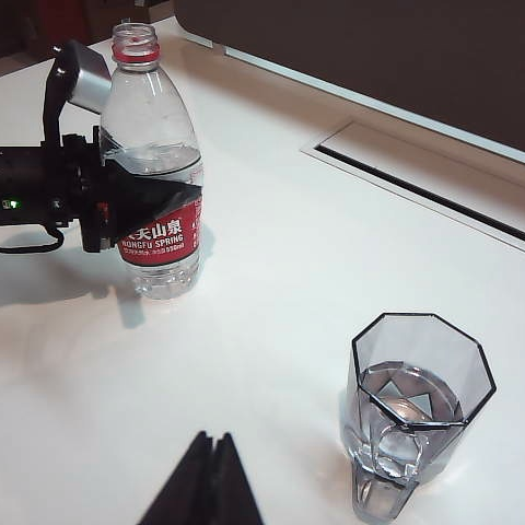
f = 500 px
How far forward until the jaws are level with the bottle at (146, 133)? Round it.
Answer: 28 cm.
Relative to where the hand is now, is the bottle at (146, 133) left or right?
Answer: Left.
